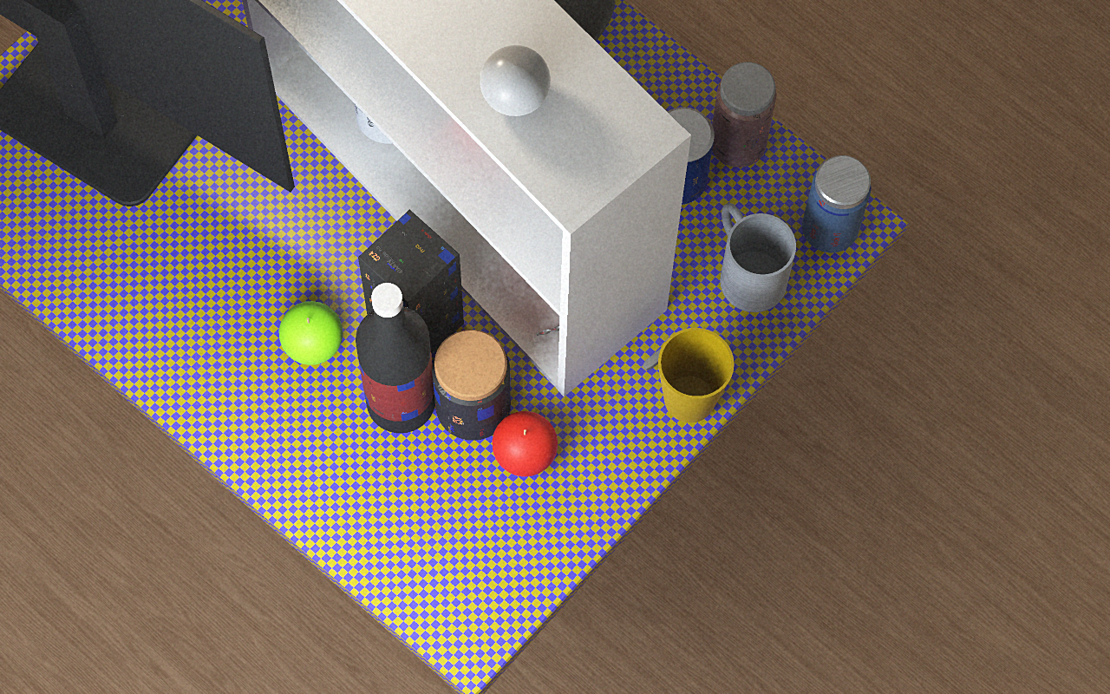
The z-distance from the camera to the jar at <743, 114> is 2.76 m.
The camera sees the box at <417, 274> at a depth of 2.62 m.
Relative to the camera, the cup at <694, 372> sits at a depth of 2.78 m.
Looking through the camera, the bottle at <395, 363> is about 2.58 m away.
